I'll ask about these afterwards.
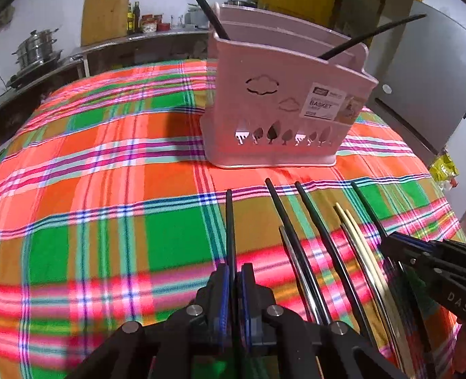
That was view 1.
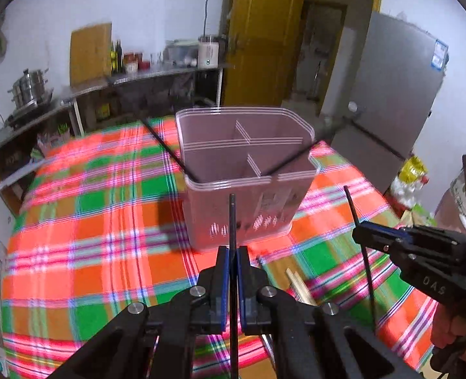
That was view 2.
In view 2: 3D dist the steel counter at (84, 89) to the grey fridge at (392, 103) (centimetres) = 170.1
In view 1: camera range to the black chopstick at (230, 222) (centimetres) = 14.7
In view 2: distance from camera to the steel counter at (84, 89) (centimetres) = 78.8
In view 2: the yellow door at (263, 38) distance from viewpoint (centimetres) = 134.5
